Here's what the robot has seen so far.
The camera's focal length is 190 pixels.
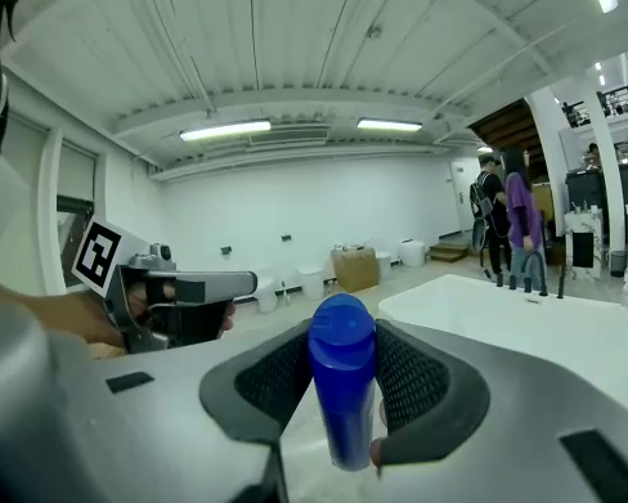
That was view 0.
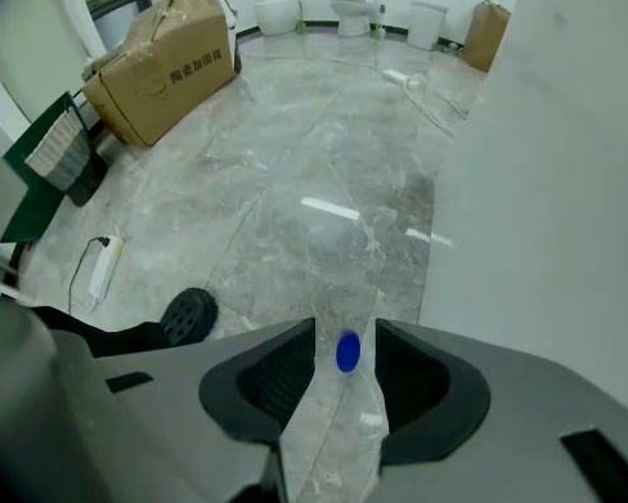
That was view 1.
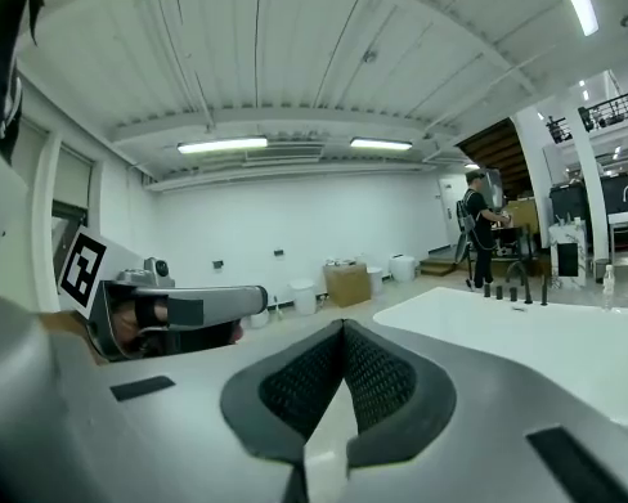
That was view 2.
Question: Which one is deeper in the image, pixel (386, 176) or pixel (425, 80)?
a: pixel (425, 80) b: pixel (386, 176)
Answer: b

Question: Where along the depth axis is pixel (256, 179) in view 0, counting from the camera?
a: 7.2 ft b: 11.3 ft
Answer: b

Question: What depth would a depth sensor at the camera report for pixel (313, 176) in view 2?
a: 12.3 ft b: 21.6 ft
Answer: a

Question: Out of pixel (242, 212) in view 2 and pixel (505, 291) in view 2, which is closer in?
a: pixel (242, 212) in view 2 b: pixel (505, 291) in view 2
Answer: b

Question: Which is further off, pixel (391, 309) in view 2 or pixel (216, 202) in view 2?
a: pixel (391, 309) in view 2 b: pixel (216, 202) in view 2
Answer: b

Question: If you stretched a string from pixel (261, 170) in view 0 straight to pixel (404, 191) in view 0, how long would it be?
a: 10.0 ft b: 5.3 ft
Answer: a

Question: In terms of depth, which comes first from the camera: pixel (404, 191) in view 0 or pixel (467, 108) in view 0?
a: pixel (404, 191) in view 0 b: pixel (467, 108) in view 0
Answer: b

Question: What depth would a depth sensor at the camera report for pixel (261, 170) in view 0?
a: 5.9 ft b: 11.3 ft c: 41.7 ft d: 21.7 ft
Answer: b

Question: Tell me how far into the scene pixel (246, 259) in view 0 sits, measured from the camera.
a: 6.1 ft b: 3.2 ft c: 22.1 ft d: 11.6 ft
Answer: d

